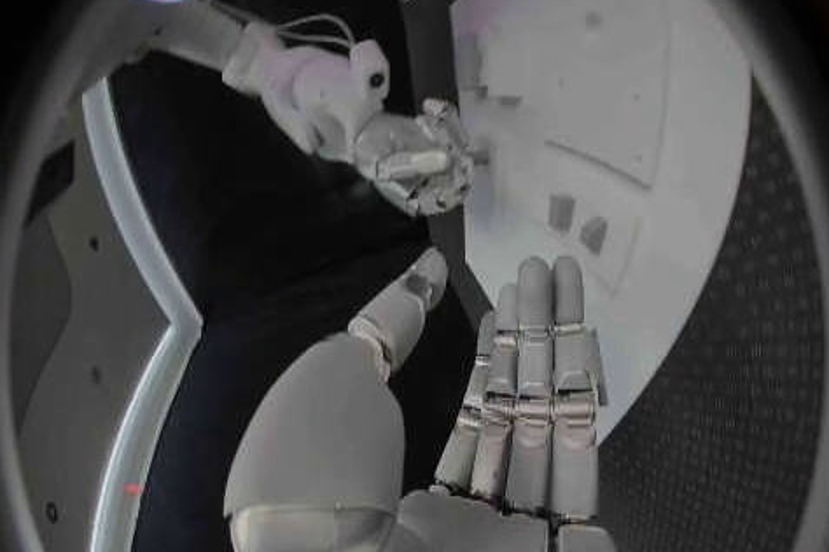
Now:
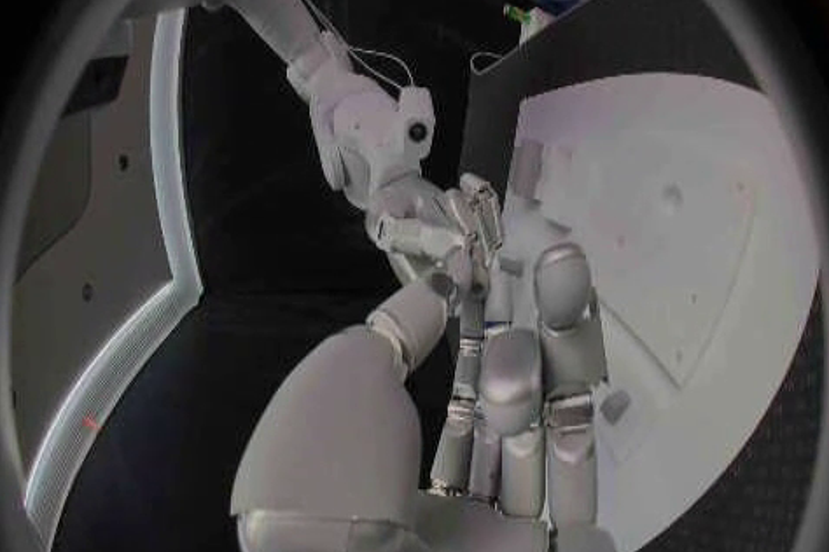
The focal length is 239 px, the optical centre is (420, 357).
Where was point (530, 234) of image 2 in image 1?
[487, 121]
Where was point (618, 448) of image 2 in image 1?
[606, 271]
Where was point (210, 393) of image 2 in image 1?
[240, 408]
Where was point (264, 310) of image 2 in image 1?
[267, 309]
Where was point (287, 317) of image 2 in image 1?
[290, 306]
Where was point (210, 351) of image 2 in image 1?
[229, 372]
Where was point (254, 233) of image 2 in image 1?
[237, 244]
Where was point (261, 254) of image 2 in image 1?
[249, 260]
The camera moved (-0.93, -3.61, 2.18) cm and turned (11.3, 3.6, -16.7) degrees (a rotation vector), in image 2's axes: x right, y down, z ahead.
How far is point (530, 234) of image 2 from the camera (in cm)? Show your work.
In image 1: (487, 121)
Lens distortion: too large to triangulate
Depth ≈ 27.3 cm
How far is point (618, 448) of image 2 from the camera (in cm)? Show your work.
In image 1: (606, 271)
Lens distortion: too large to triangulate
Depth ≈ 14.0 cm
